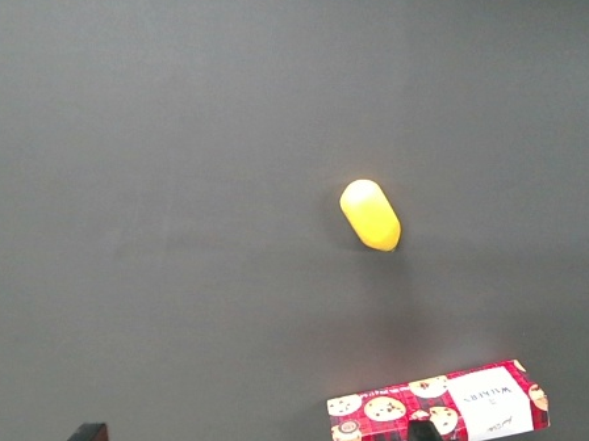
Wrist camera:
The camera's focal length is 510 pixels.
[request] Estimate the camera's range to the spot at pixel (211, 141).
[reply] approximately 57.1 centimeters
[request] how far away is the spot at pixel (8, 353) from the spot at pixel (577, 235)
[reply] approximately 69.0 centimeters
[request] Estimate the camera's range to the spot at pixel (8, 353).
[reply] approximately 60.3 centimeters
